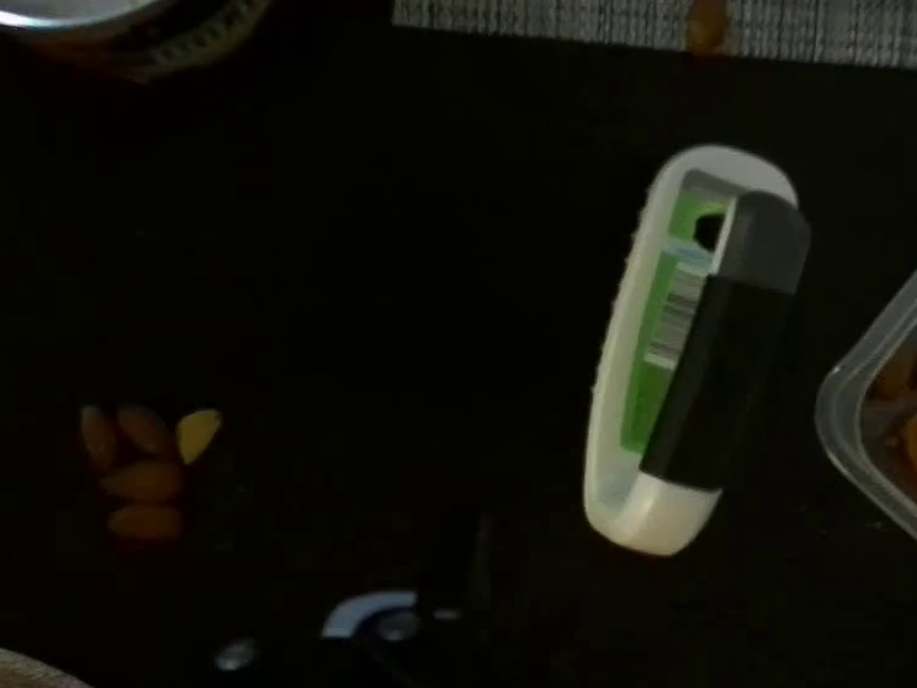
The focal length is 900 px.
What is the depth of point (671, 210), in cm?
22.4
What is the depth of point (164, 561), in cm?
25.2
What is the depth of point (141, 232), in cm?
23.2
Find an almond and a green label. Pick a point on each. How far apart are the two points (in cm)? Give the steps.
Almond: pixel (147, 481), depth: about 24.5 cm
Green label: pixel (683, 255), depth: about 22.4 cm
Difference across the image: about 15.3 cm
Depth difference = 24.5 - 22.4 = 2.1 cm
Distance = sqrt(difference across the image^2 + depth difference^2) = sqrt(15.3^2 + 2.1^2) = 15.4 cm
